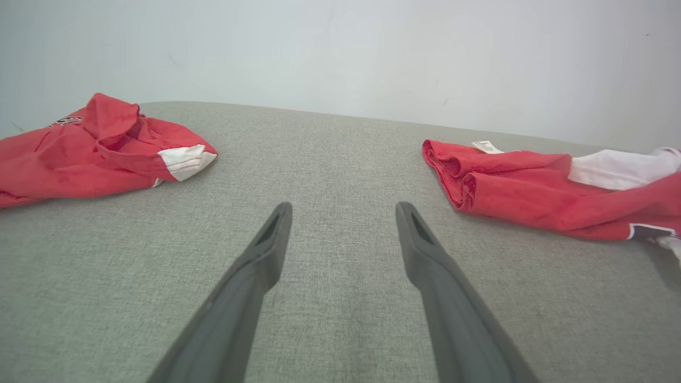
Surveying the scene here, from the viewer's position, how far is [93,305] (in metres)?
0.150

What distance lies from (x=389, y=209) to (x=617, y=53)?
704 millimetres

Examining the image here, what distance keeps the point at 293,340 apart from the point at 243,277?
94 millimetres

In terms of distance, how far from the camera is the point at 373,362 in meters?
0.144

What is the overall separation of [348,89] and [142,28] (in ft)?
1.423

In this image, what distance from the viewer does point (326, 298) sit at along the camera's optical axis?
0.545 ft

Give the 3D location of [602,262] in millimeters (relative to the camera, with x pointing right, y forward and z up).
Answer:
(217, 206, -48)

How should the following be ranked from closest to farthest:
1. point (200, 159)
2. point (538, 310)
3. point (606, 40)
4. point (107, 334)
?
point (107, 334)
point (538, 310)
point (200, 159)
point (606, 40)

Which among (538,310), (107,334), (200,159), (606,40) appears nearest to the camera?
(107,334)

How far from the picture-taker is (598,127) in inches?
23.85

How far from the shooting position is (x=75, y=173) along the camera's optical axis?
200 millimetres

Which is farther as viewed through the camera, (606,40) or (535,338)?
(606,40)

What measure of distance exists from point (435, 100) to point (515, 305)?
51.4 centimetres

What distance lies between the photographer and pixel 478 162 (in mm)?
244

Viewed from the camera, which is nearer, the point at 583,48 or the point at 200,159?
the point at 200,159

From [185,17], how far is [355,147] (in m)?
0.475

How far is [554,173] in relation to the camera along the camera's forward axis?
9.86 inches

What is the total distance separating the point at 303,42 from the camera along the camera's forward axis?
1.692 feet

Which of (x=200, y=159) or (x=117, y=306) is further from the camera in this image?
(x=200, y=159)

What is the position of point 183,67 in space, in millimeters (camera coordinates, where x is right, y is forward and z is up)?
(-338, 540, 294)

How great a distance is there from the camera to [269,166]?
262mm

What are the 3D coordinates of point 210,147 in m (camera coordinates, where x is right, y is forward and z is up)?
(-0.131, 0.258, 0.057)

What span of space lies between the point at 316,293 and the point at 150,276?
109 millimetres
